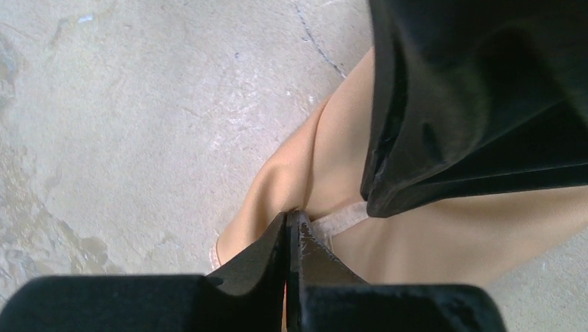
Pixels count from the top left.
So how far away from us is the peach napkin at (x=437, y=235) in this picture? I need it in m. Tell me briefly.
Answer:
Maybe 0.141m.
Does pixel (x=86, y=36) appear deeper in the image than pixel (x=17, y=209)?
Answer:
no
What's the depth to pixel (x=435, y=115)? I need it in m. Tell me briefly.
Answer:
0.051m.
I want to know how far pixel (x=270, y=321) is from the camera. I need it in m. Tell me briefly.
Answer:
It's 0.071m away.
